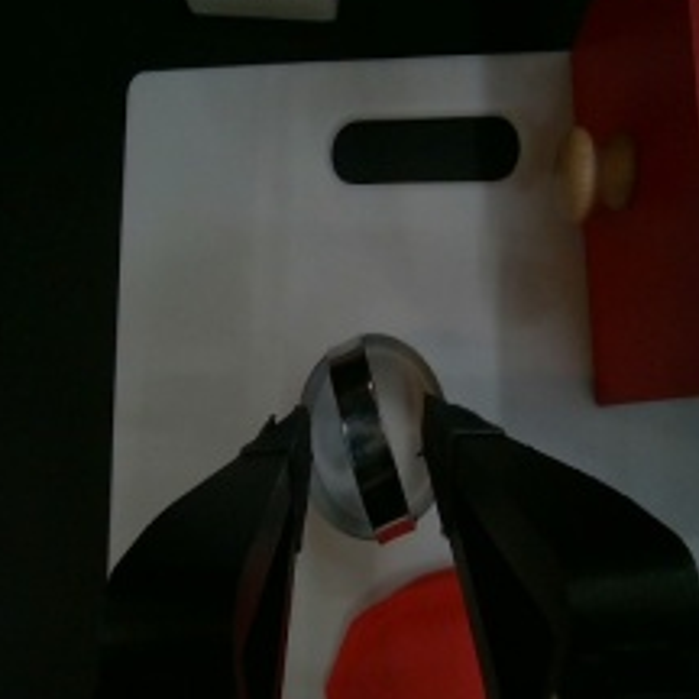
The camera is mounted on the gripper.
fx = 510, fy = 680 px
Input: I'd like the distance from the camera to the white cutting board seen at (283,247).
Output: The camera is 24.1 cm from the white cutting board seen at (283,247).
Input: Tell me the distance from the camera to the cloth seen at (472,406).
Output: I can't find the cloth in this picture.
